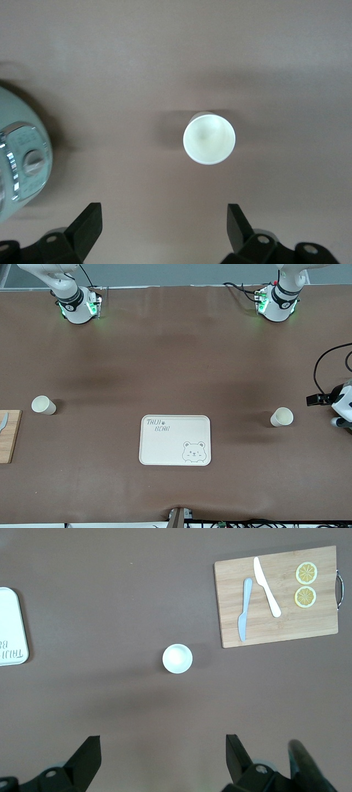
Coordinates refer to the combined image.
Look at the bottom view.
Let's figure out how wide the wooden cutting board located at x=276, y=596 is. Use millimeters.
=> Roughly 335 mm
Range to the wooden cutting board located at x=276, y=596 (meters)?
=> Roughly 0.595 m
